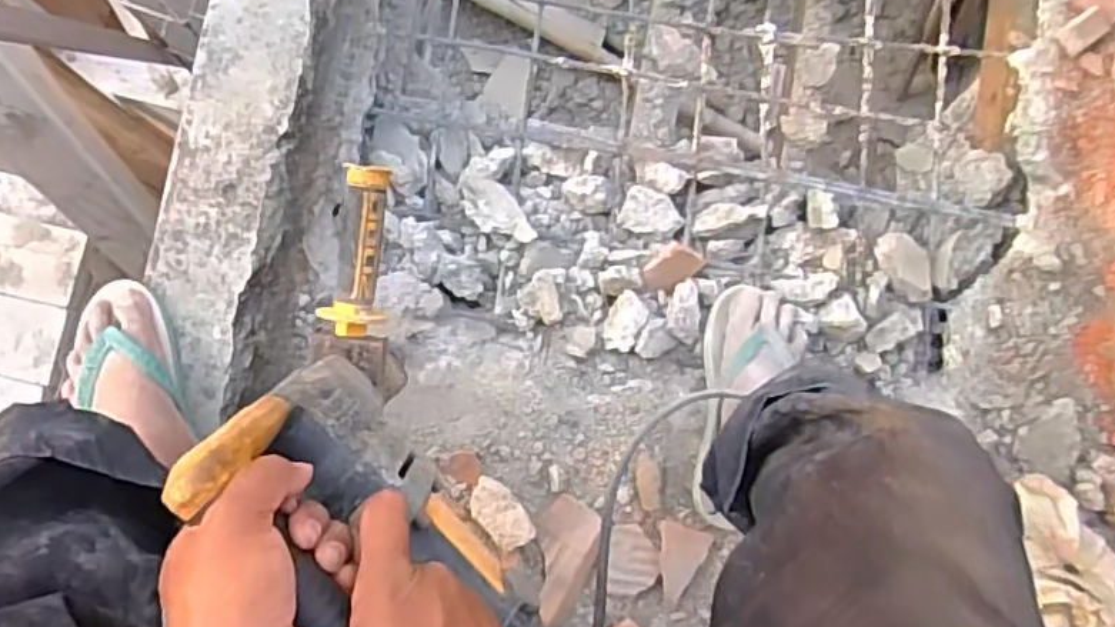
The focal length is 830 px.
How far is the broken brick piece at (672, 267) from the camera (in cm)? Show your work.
Edges: (644, 288), (700, 253)
Real size ≈ 7.8 cm
Size in pixels = √((700 - 644)² + (288 - 253)²) = 66 px
Distance from the camera = focal length · real size / size in pixels = 830 · 7.8 / 66 = 98.1 cm
